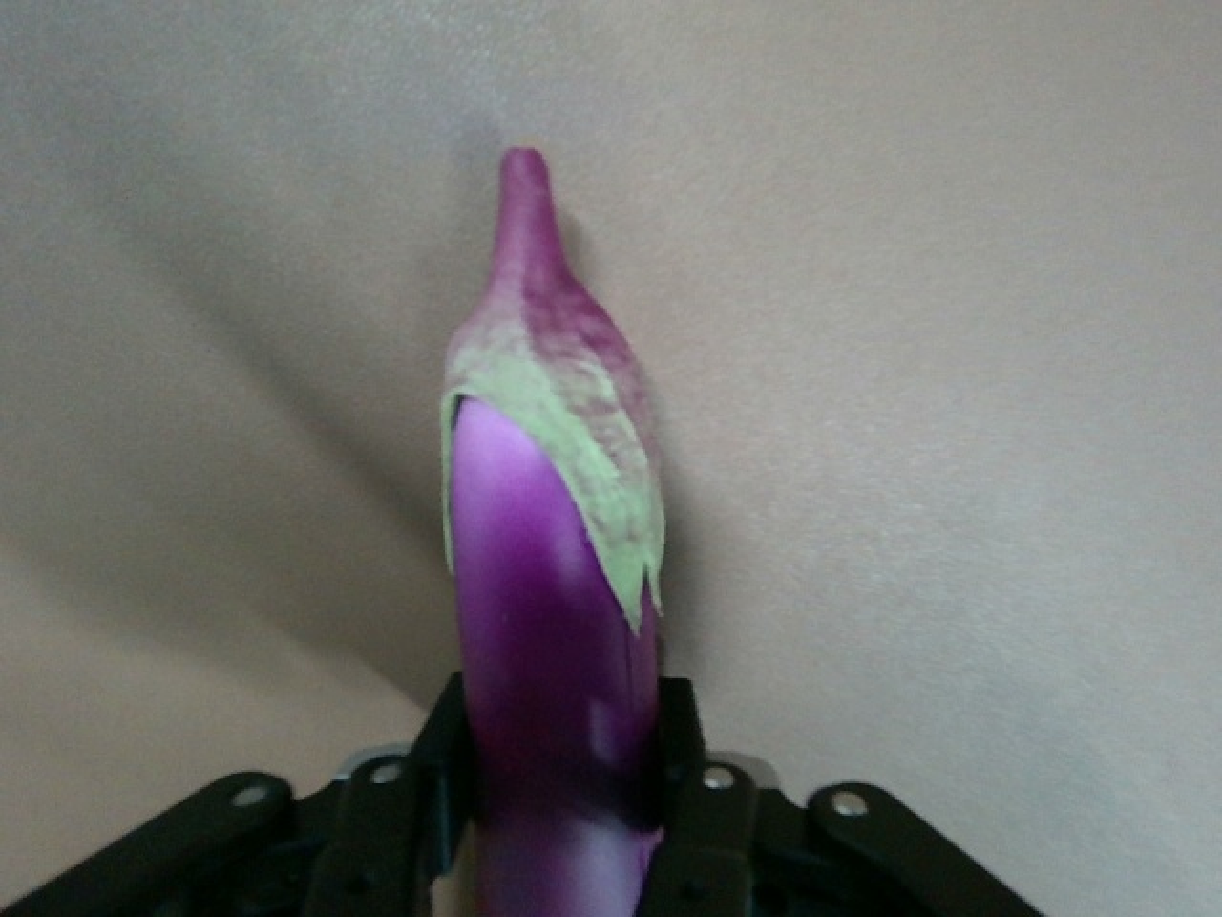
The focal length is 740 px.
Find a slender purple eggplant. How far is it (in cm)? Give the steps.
Location: (554, 495)
Endpoints: (446, 541), (663, 526)
Size in the image = √((663 − 446)² + (541 − 526)²) = 218 px
True size ≈ 3.6 cm
Distance = focal length × true size / size in the image = 740 × 3.6 / 218 = 12.2 cm
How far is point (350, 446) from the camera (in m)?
0.145
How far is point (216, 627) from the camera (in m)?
0.154
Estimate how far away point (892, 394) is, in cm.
14.3
